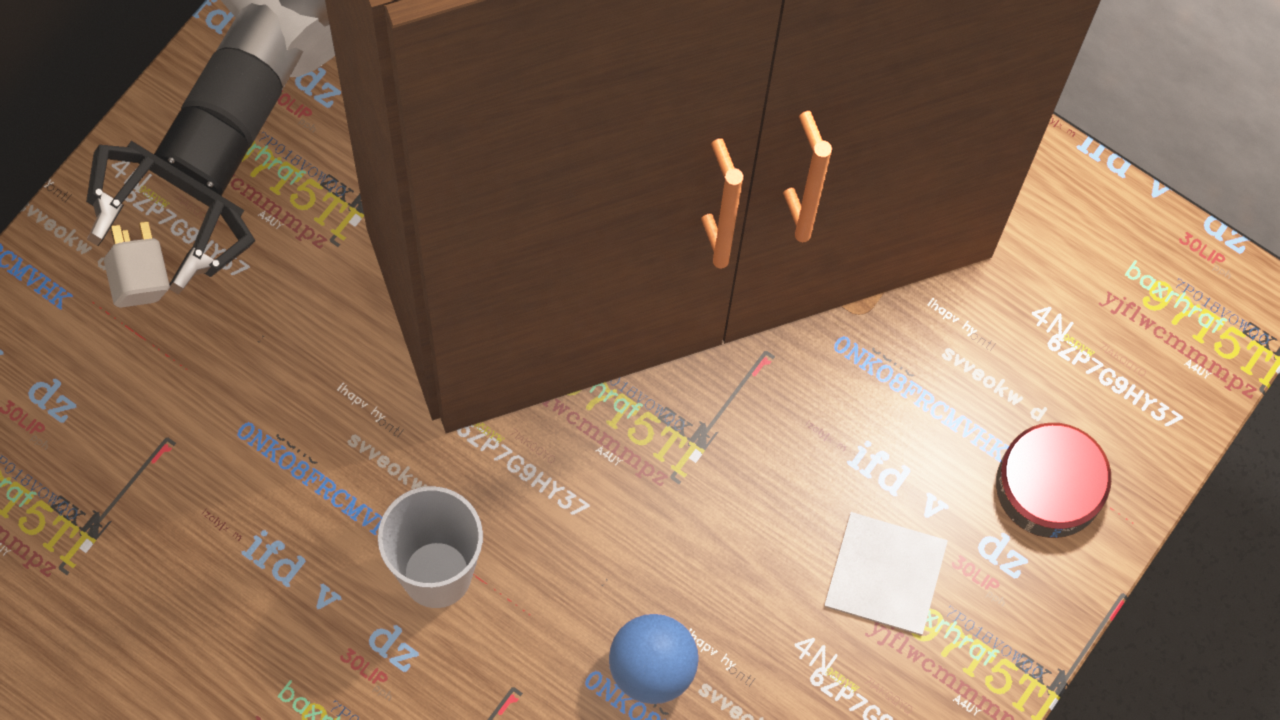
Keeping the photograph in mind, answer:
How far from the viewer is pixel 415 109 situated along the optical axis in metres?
1.47

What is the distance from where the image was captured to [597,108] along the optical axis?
1.55 m

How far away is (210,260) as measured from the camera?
1.97m

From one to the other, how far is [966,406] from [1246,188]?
827 millimetres

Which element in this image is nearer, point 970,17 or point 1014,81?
point 970,17

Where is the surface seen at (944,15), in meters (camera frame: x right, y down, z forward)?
(0.187, -0.212, 1.600)

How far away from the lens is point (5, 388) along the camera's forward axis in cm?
202.4

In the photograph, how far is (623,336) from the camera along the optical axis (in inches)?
76.75

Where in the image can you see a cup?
(431, 544)

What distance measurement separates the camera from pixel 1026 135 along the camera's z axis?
1.85 meters

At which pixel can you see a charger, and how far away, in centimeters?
(135, 268), 193.0 centimeters

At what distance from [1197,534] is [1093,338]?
2.329 ft

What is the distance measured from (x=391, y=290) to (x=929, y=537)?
456 mm

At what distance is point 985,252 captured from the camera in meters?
2.06

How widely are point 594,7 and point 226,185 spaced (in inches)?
25.13

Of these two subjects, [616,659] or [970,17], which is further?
[616,659]

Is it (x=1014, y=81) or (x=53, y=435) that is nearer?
(x=1014, y=81)

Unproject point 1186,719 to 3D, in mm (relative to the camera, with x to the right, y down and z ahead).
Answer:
(555, 365, 2643)

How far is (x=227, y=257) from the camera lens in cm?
197.3
